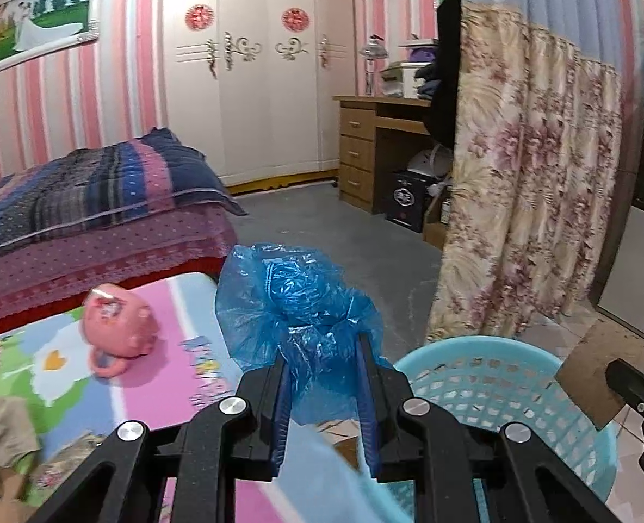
Input: What's the z-distance of point x=64, y=76 from the camera?
[1] 42.5 inches
[2] 72.3 inches
[3] 25.0 inches
Output: 2
Input: Looking at this photo, what's the depth of the floral curtain at pixel x=525, y=198?
[1] 57.1 inches
[2] 27.0 inches
Output: 2
Input: How far does the camera sit from the grey floor at pixel x=340, y=225?
[1] 38.2 inches
[2] 76.2 inches
Output: 2
Input: Tell me which of the crumpled blue plastic bag at pixel x=291, y=296 and the cardboard at pixel x=595, y=367 is more distant from the lens.
[1] the crumpled blue plastic bag
[2] the cardboard
Output: 2
Input: What's the depth of the bed at pixel x=51, y=225 in this frame?
[1] 18.7 inches
[2] 53.2 inches
[3] 31.5 inches
[4] 89.8 inches
Output: 3
